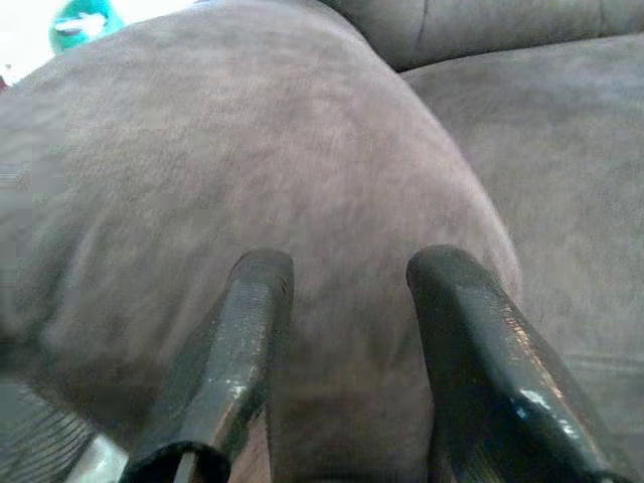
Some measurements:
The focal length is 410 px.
How far does the camera sit from the spot at (64, 130)? Answer: around 0.143 m
The spot at (401, 240) is how far from the camera? Answer: around 0.147 m
So how far away from us is the spot at (559, 33) in this picture? Answer: around 0.590 m
Could you check if the spot at (197, 335) is closer to the camera than 0.04 m? True or false? Answer: false
Between the spot at (559, 33) and the spot at (321, 360), what's the distance? Answer: around 0.657 m
Range to the spot at (321, 360)? Answer: around 0.146 m
Camera-to-spot at (18, 87) range? Answer: around 0.182 m
